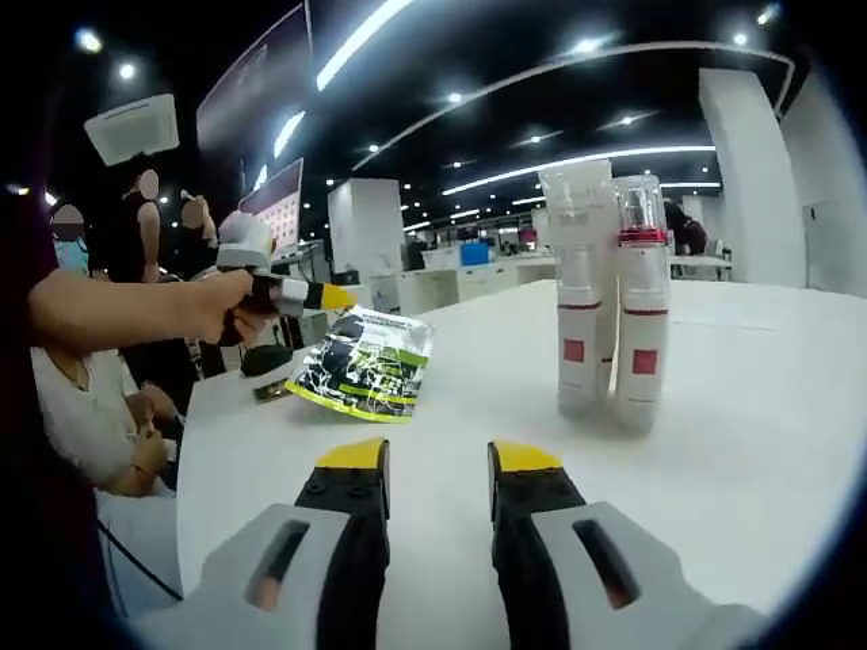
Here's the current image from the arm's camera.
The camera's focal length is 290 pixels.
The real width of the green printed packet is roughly 10.7 cm.
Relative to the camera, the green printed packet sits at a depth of 24.9 cm.
